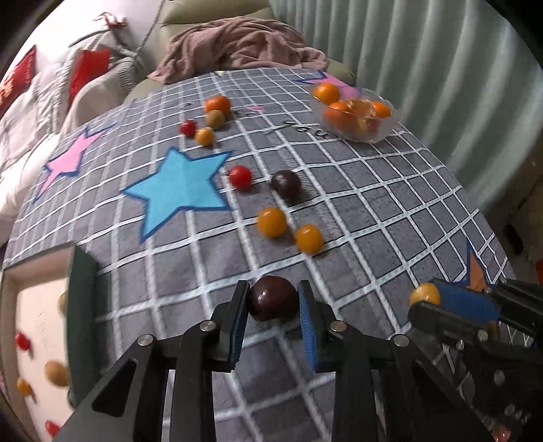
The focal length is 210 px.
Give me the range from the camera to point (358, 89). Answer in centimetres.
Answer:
25.2
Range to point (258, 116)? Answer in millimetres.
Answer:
263
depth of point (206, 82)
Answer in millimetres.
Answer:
362
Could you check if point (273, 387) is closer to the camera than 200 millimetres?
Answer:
Yes
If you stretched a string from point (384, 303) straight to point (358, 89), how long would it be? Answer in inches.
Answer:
12.0
